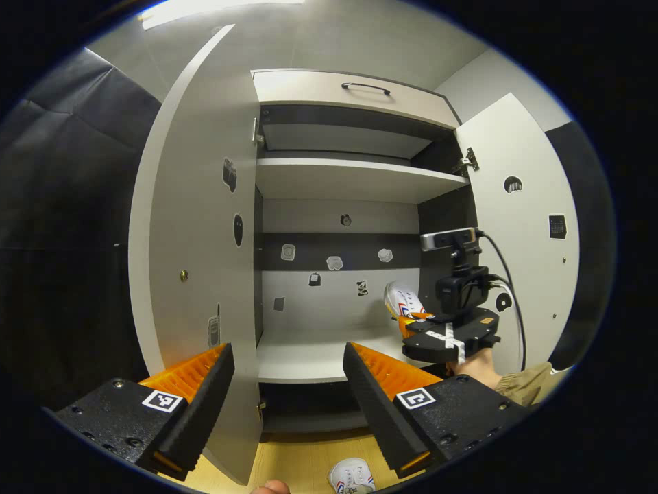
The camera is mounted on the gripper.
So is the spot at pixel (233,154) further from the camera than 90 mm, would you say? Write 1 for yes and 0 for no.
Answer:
1
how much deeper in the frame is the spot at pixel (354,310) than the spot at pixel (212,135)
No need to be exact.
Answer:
about 457 mm
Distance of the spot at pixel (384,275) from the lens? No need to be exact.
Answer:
about 622 mm
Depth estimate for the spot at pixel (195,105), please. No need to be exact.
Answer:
about 107 mm
